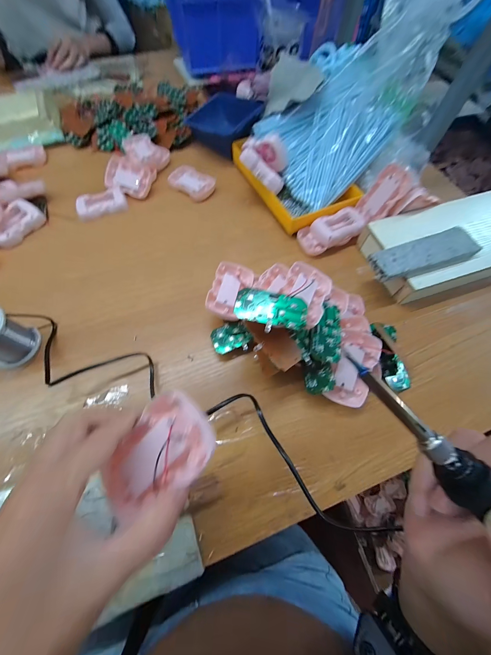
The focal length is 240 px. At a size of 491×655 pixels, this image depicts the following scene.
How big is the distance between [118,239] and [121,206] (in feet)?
0.242

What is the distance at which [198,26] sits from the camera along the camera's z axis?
55.9 centimetres

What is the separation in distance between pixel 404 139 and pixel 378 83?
0.329 feet

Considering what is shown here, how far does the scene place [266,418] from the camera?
305mm

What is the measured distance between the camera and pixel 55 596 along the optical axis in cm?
10.0

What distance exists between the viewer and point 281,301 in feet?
0.837

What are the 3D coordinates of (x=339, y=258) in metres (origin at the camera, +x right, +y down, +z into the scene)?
(0.159, -0.116, 0.412)

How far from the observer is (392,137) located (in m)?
0.424

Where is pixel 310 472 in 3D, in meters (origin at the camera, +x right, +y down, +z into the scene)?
(0.074, 0.167, 0.281)

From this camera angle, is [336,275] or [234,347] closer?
[234,347]

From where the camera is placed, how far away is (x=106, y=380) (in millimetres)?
322

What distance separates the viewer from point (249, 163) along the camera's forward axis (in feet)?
1.323

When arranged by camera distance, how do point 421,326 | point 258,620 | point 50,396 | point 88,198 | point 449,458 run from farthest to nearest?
point 88,198 → point 421,326 → point 50,396 → point 258,620 → point 449,458

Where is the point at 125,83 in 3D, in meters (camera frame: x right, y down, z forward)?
(-0.326, -0.665, 0.664)

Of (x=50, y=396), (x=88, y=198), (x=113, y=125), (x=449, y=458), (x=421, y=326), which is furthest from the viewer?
(x=113, y=125)

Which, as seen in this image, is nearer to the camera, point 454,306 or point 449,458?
point 449,458

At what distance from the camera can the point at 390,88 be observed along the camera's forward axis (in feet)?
1.361

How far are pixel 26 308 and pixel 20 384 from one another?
0.117 m

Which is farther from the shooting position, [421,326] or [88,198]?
[88,198]

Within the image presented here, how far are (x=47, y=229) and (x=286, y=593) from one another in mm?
653

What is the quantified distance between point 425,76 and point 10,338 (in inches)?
29.60

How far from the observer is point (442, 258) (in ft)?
1.130

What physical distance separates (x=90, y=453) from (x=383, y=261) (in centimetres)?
38.1
